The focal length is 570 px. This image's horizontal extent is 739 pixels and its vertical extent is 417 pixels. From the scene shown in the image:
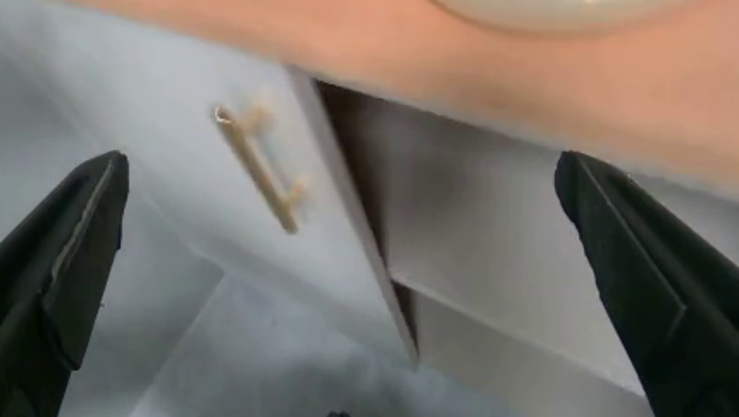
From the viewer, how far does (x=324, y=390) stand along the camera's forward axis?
98.7 cm

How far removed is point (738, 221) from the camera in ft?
1.86

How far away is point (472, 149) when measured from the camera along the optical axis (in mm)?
626

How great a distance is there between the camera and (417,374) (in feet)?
3.07

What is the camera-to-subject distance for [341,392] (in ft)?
3.20

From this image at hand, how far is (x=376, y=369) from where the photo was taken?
0.96m
